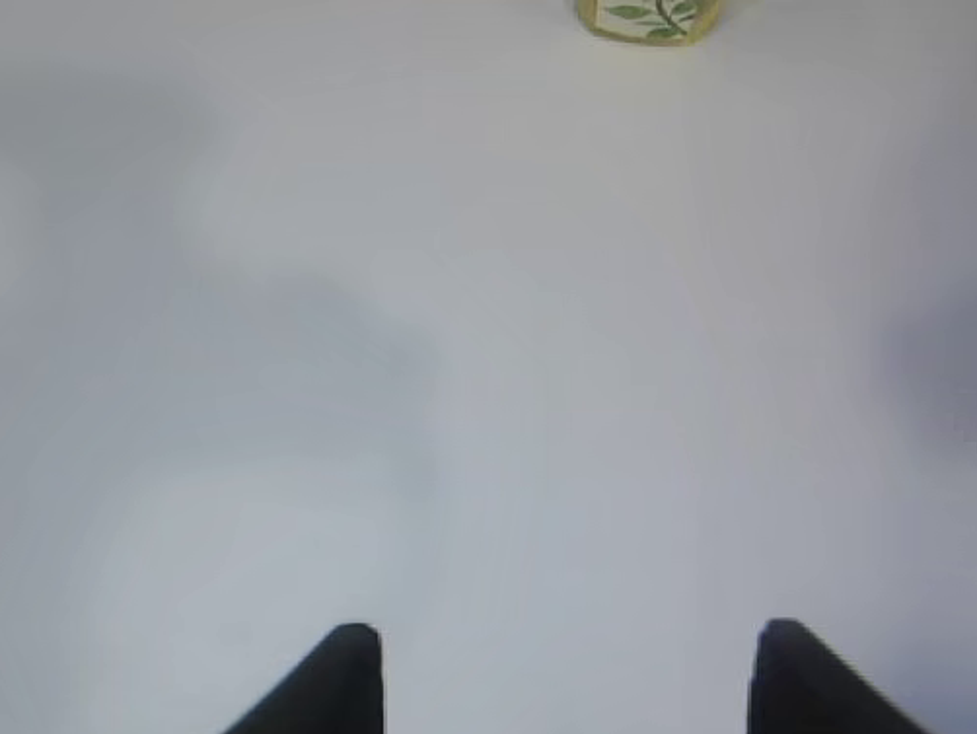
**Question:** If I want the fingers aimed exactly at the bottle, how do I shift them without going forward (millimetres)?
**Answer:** Approximately 38 millimeters right and 87 millimeters up.

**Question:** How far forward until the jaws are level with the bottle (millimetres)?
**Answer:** The bottle: 318 millimeters.

